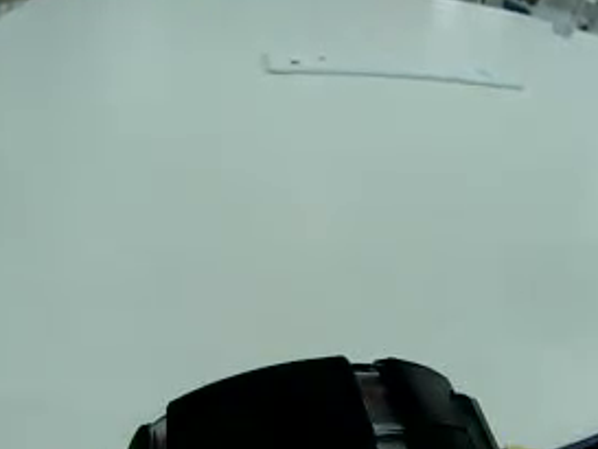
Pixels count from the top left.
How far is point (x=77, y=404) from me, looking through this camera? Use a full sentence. From where the picture was taken, point (x=77, y=404) is about 15.4 cm away.
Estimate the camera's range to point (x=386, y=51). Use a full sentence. In this image, the depth of point (x=386, y=51) is roughly 52.4 cm.
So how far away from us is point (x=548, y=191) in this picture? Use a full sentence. The camera's distance to point (x=548, y=191) comes out to 30.2 cm.
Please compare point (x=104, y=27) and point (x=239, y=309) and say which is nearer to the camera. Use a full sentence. When point (x=104, y=27) and point (x=239, y=309) are compared by distance to the camera, the closer is point (x=239, y=309).
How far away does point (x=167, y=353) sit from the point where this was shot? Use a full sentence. Point (x=167, y=353) has a depth from the camera of 17.7 cm.
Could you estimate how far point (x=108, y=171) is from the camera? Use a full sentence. From the viewpoint of this photo, point (x=108, y=171) is 27.6 cm away.
